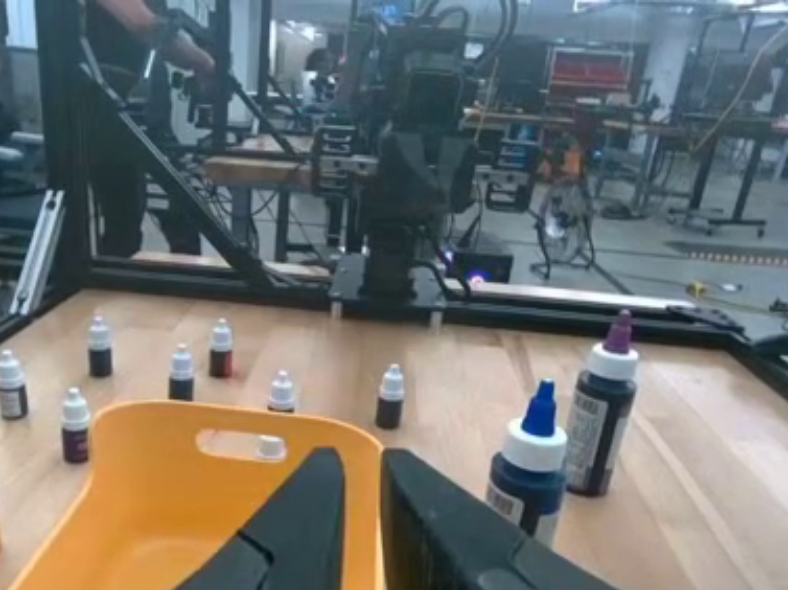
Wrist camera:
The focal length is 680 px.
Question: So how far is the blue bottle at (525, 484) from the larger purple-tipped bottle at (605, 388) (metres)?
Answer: My estimate is 0.139 metres.

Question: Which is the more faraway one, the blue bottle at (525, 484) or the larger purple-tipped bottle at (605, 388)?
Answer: That's the larger purple-tipped bottle.

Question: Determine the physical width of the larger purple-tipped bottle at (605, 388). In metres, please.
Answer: Approximately 0.033 metres.

